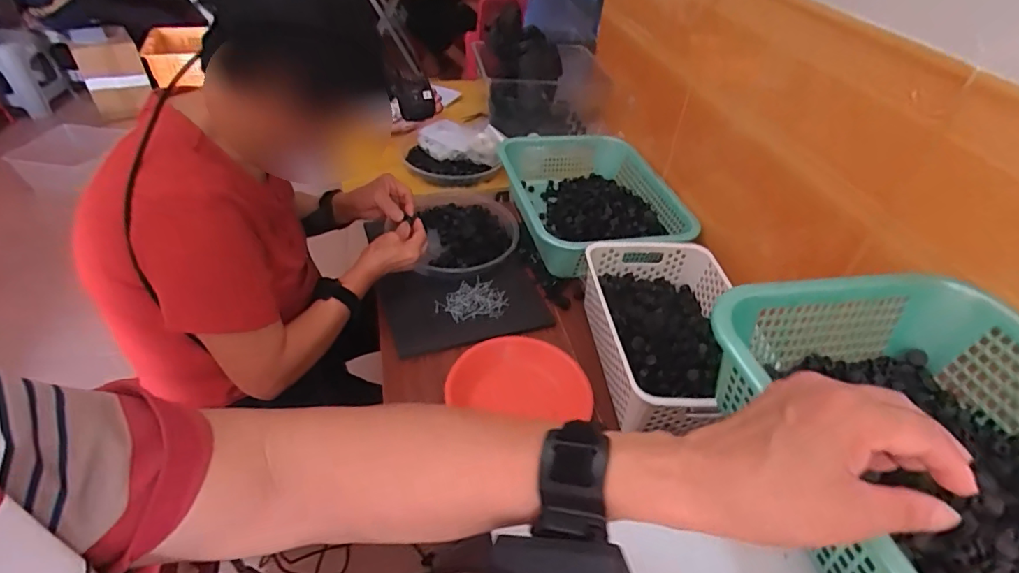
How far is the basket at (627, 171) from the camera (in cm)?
103.0
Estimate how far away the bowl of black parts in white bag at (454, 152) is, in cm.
114.6
